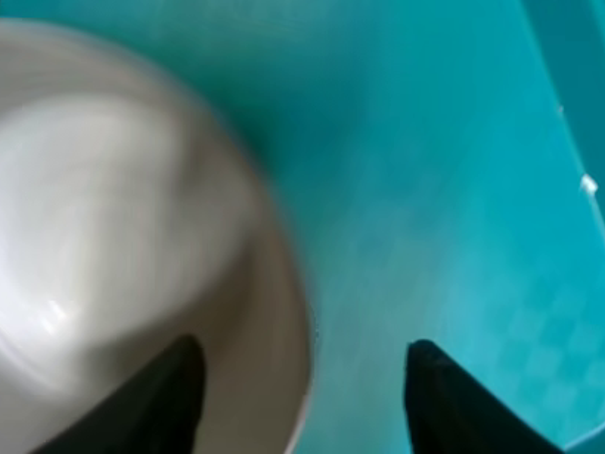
If you want to line up with the white bowl at column 58, row 235, is it a left or a right move? Answer: left
How far does the hand need to go straight ahead to be even with the white bowl at column 58, row 235, in mm? Just the number. Answer: 46
Left or right of the claw is the teal tray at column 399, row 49? Answer: right
Distance of the teal tray from the lens, in mm? Just the number. Answer: 141
Vertical misalignment, gripper frame, to the teal tray: how much and which way, in mm? Answer: 47 up
